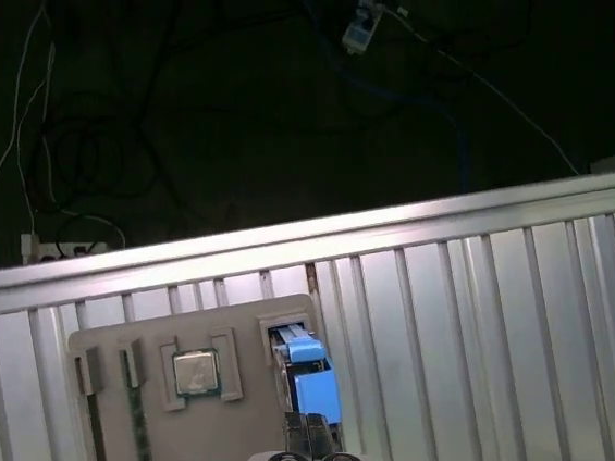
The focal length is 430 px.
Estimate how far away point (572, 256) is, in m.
0.385
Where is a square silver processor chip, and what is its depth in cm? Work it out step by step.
Position in the image: (196, 370)
Opposite edges: (193, 351), (199, 394)
Apparent span = sqrt((199 - 193)**2 + (394 - 351)**2) = 43 px
Actual span ~ 3.5 cm
Depth = focal length * actual span / apparent span = 430 * 3.5 / 43 = 35.0 cm
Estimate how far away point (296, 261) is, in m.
0.374
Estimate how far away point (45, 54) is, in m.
1.190
